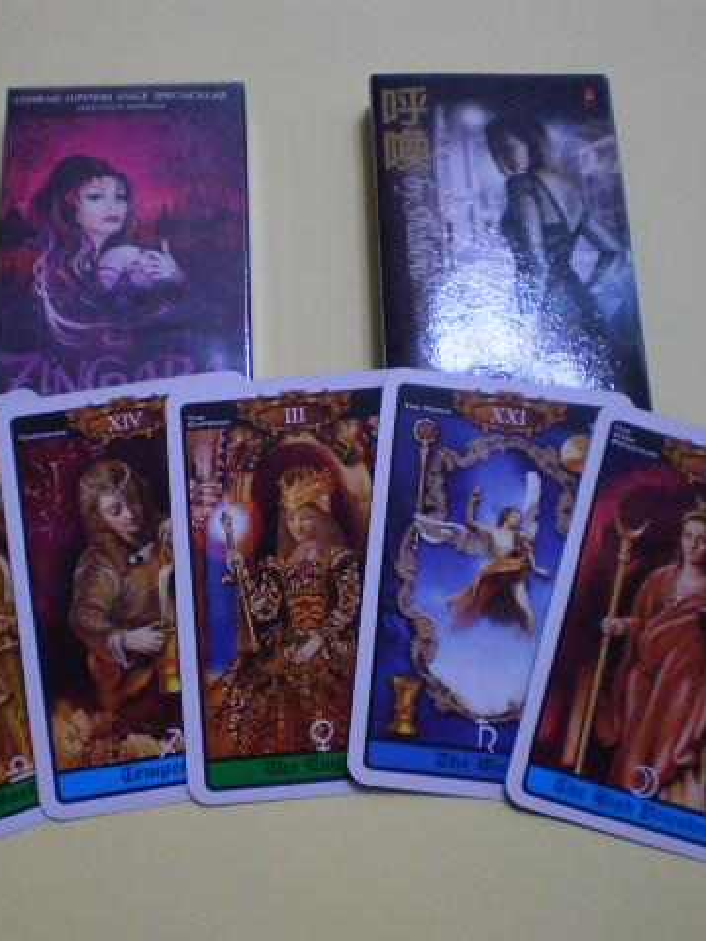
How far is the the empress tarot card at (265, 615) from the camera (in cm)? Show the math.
Endpoints: (282, 378), (282, 799)
True span ≈ 11.9 cm
Span in the image = 799 - 378 = 421 px
Focal length ≈ 1300 px
Distance from the camera = focal length × true span / span in the image = 1300 × 11.9 / 421 = 36.7 cm
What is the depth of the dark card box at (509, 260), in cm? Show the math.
Endpoints: (509, 74), (511, 377)
True span ≈ 9.5 cm
Span in the image = √((511 - 509)² + (377 - 74)²) = 303 px
Distance from the camera = focal length × true span / span in the image = 1300 × 9.5 / 303 = 40.8 cm
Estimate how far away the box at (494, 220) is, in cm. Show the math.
Endpoints: (514, 74), (514, 378)
True span ≈ 9.6 cm
Span in the image = 378 - 74 = 304 px
Distance from the camera = focal length × true span / span in the image = 1300 × 9.6 / 304 = 41.1 cm
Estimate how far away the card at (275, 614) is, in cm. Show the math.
Endpoints: (275, 380), (294, 797)
True span ≈ 11.9 cm
Span in the image = √((294 - 275)² + (797 - 380)²) = 417 px
Distance from the camera = focal length × true span / span in the image = 1300 × 11.9 / 417 = 37.1 cm
